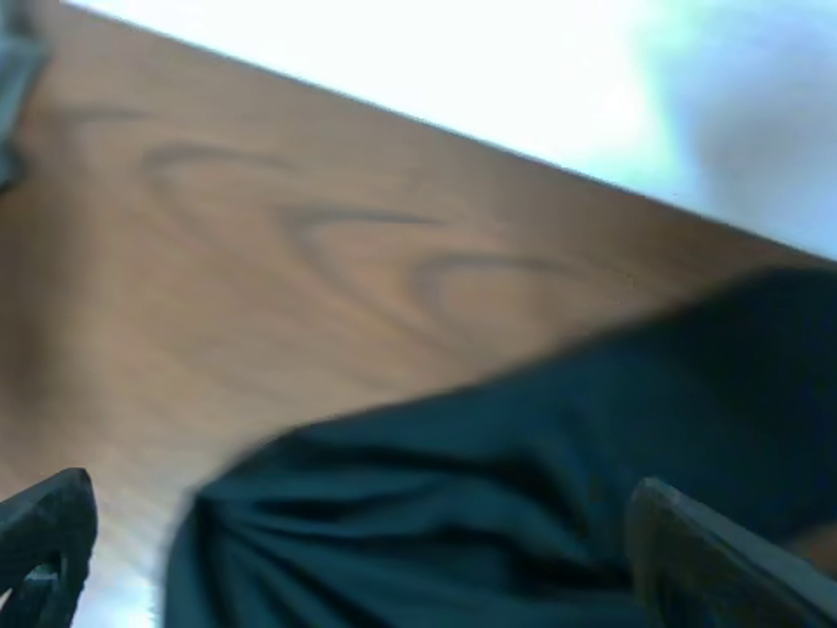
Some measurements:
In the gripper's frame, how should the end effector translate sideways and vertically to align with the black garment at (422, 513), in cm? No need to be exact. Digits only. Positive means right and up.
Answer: [3, -17]
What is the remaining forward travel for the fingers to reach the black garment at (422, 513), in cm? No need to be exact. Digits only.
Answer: 18
